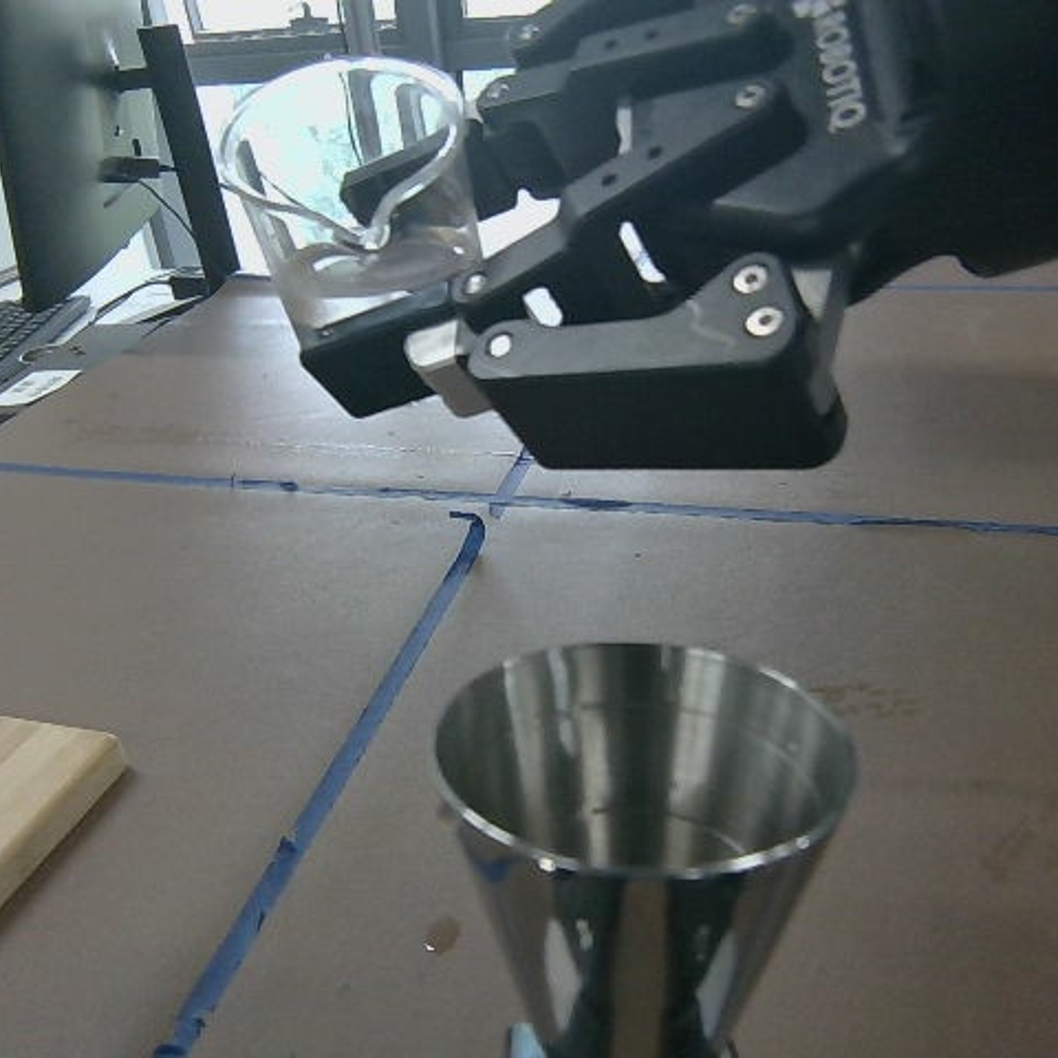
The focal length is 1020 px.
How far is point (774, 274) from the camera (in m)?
0.16
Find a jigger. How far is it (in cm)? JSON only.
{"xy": [644, 794], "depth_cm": 19.5}
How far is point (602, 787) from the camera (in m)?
0.20
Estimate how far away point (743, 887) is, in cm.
14.8
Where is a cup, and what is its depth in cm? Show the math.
Pixel: (340, 159)
Edges: (309, 66), (410, 292)
Size in the image = sqrt((410 - 309)^2 + (292 - 66)^2) = 248 px
Physical size: about 4.6 cm
Distance = focal length * physical size / size in the image = 1020 * 4.6 / 248 = 18.9 cm
